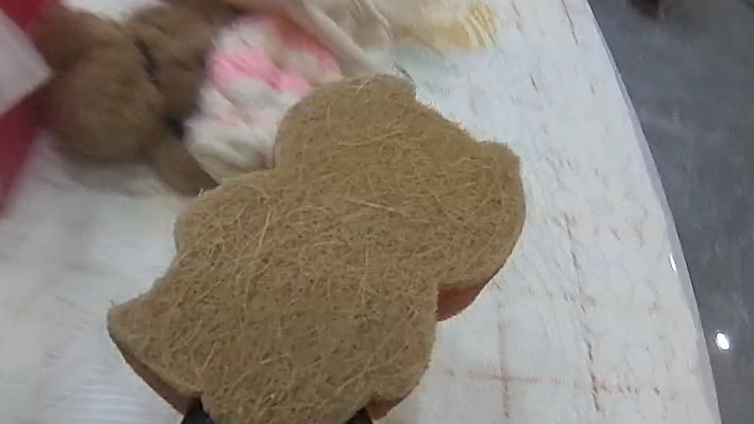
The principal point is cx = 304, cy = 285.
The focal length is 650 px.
**Give me the signed offset of the fuzzy brown toy from the camera along each of the axes x right, y down, z forward, in inches.**
[-2.9, -3.2, 10.7]

**Can you work out the 3D position of the bear-shaped sponge relative to the camera? Please use x right, y down, z forward and give the numbers in inches.**
[0.3, 0.0, 5.4]

